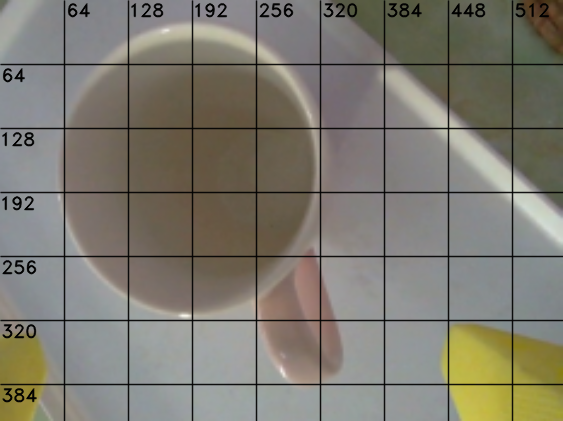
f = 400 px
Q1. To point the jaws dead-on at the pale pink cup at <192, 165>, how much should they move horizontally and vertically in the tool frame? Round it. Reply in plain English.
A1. The horizontal and vertical correction to target the pale pink cup at <192, 165> is 2 cm left and 1 cm up.

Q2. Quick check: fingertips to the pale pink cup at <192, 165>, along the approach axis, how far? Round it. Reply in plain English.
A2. The forward offset of the pale pink cup at <192, 165> from the gripper's fingertips along the gripper's pointing direction is 10 cm.

